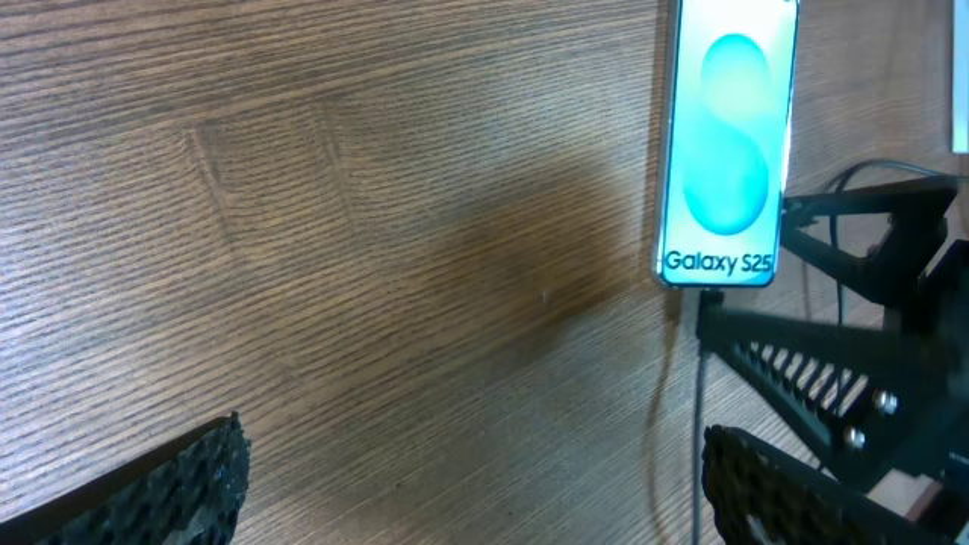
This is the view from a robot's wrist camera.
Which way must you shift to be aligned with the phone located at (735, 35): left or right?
Right
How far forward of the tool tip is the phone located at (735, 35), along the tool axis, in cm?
~18.7 centimetres
